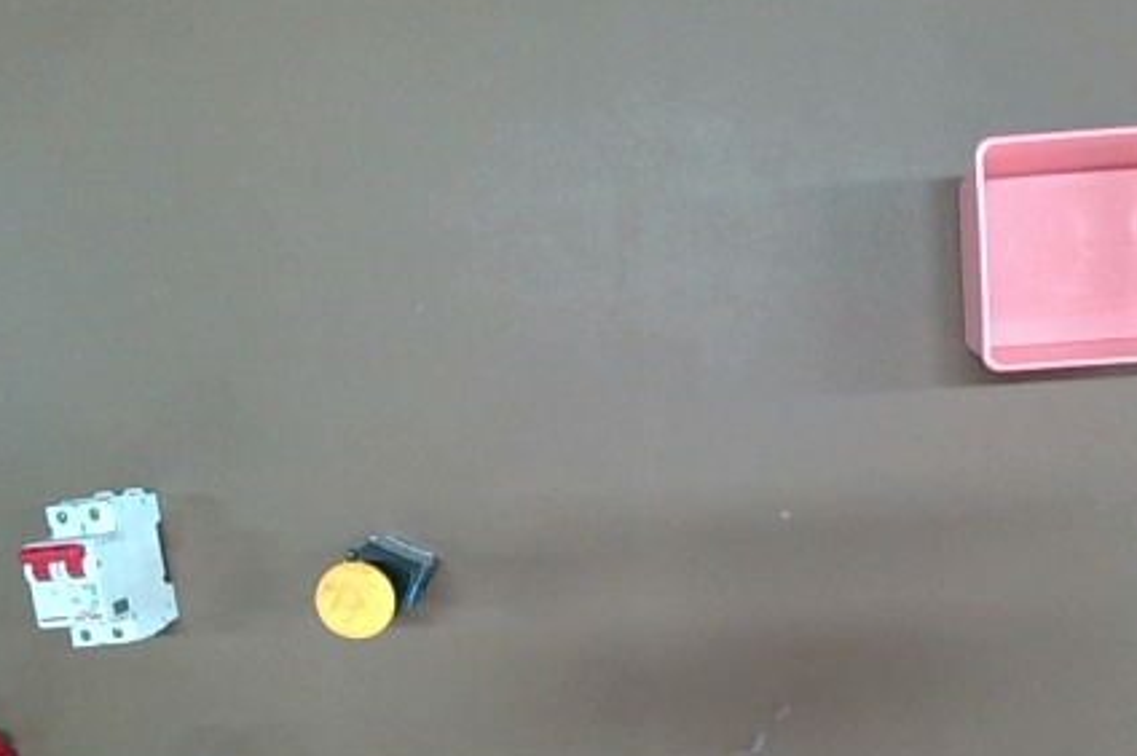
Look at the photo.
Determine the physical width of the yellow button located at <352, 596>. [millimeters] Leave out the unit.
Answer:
40
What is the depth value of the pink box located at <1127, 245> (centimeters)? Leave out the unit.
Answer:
55.6
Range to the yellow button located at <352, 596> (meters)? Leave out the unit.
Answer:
0.512
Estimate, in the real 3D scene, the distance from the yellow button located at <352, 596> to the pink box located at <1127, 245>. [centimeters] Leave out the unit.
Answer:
44.3
